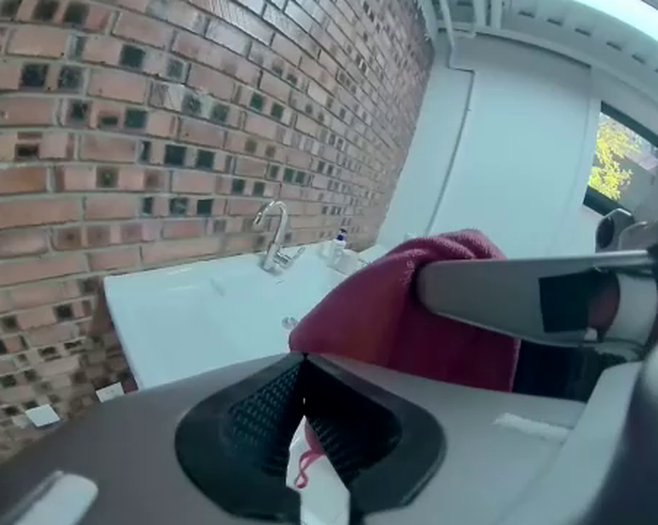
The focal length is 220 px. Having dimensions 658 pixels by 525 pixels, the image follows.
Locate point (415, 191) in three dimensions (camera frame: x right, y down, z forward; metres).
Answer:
(0.698, -0.559, 1.683)

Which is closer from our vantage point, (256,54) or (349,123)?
(256,54)

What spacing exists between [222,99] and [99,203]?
1.160 feet

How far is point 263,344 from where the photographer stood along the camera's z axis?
511 millimetres

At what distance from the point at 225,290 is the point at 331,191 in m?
0.652

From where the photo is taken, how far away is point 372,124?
3.307 feet

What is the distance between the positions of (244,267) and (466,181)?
166.6 centimetres

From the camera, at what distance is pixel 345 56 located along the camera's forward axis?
0.624 m

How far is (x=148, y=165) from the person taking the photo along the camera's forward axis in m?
0.338

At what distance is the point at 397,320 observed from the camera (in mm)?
112

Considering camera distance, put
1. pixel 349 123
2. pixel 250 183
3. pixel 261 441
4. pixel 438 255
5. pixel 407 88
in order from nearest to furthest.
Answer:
pixel 261 441
pixel 438 255
pixel 250 183
pixel 349 123
pixel 407 88

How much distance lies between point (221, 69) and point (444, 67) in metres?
1.910

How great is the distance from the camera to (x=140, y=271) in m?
0.420

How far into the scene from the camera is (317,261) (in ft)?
3.192

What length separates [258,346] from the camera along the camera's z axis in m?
0.499

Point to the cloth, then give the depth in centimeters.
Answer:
(416, 315), 11.0 centimeters

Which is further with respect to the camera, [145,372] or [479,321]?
[145,372]

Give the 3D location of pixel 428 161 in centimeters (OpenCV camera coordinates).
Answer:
(79.7, -78.7, 159.1)
